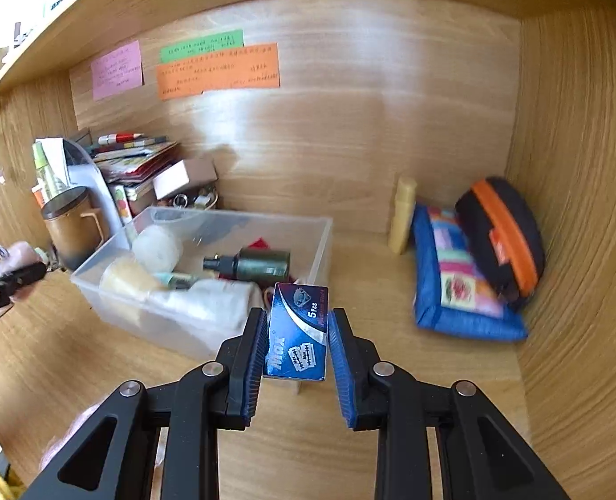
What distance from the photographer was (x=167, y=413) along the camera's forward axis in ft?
0.19

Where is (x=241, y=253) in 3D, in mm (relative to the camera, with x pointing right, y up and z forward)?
(-68, -3, 275)

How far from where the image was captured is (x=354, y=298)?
30.3 centimetres

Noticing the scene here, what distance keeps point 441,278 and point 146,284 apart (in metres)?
0.28

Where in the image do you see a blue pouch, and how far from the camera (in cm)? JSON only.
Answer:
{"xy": [455, 288], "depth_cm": 22.5}

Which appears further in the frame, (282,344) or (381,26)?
(381,26)

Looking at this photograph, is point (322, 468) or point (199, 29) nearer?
point (322, 468)

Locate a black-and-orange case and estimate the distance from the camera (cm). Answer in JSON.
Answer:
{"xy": [500, 239], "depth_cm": 20.8}

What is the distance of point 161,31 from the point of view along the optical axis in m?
0.27

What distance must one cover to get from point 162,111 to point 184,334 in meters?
0.36

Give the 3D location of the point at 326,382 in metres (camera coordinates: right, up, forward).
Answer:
(0.017, -0.115, 0.219)

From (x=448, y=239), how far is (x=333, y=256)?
15.3cm

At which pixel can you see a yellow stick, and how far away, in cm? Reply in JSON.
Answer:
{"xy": [404, 215], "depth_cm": 32.3}

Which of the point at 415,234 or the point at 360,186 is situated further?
the point at 360,186

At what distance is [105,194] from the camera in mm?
322

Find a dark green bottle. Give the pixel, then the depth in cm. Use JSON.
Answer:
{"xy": [264, 262], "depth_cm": 27.1}

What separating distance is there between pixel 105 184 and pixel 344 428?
1.364ft

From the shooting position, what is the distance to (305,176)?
1.252ft

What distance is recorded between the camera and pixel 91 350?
22.2cm

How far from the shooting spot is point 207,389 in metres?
0.07

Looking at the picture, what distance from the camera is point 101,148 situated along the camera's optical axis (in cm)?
35.6

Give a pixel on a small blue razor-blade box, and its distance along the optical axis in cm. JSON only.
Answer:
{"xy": [297, 332], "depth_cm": 11.6}
